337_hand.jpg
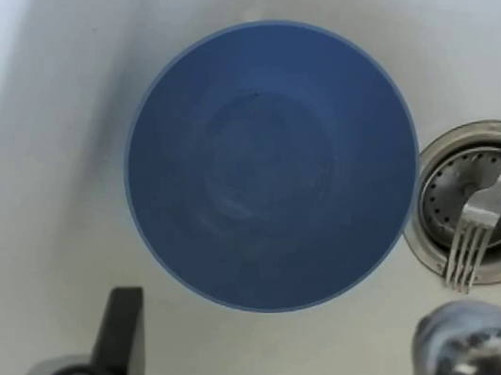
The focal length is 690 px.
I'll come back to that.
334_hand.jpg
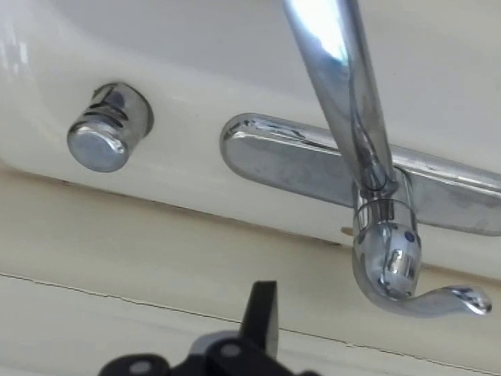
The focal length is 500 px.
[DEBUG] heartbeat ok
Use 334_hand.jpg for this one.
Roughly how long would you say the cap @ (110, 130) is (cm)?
6.8
